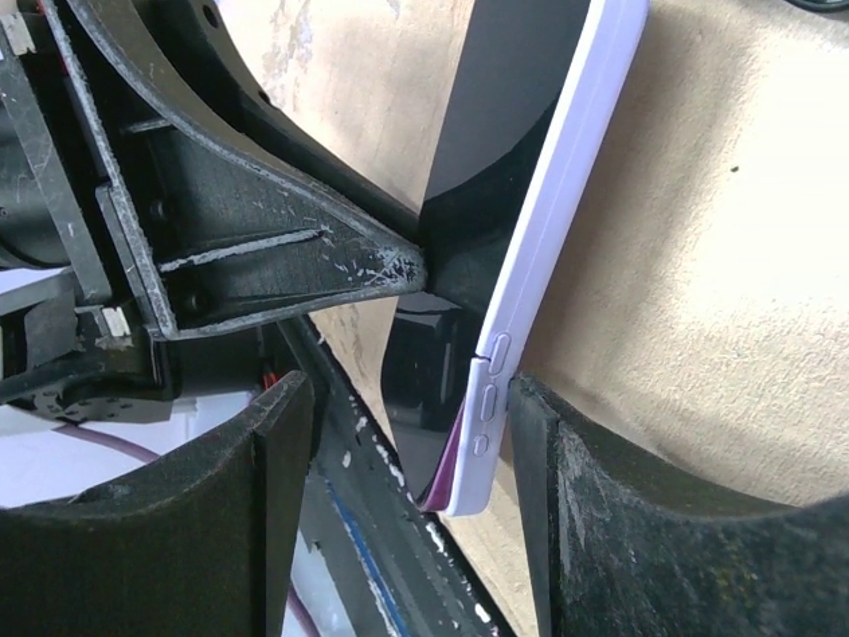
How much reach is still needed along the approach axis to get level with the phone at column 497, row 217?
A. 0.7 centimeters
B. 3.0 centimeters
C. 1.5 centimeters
B. 3.0 centimeters
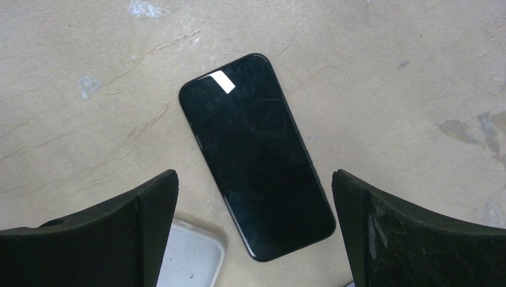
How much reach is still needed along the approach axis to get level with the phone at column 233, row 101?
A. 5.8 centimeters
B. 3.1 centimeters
A. 5.8 centimeters
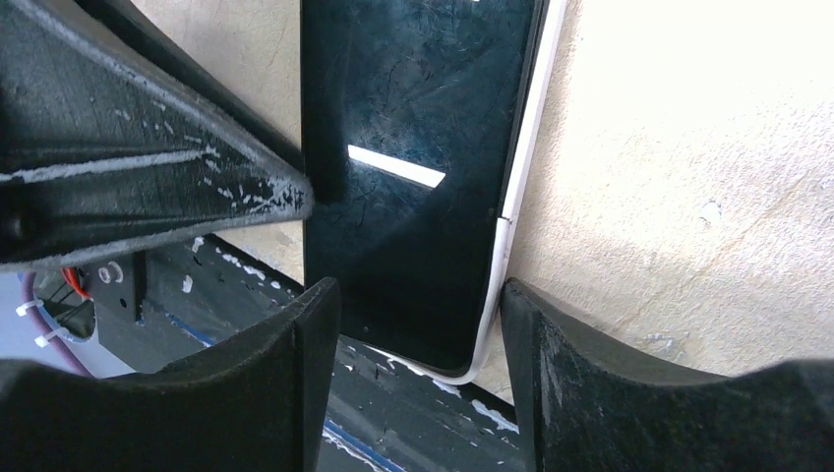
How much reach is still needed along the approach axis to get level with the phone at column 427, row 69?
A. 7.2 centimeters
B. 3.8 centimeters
B. 3.8 centimeters
